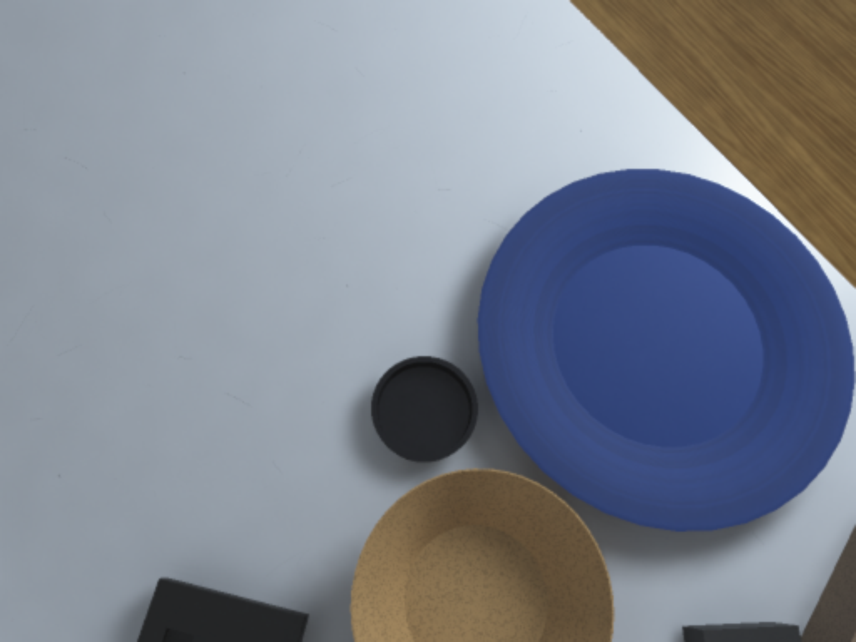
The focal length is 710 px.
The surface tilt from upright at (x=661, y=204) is 73 degrees.
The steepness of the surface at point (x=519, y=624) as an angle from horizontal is 0 degrees.
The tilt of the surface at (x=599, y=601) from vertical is 39 degrees.
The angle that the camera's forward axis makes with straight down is 20 degrees.
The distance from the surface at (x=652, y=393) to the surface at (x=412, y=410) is 15.8 cm.
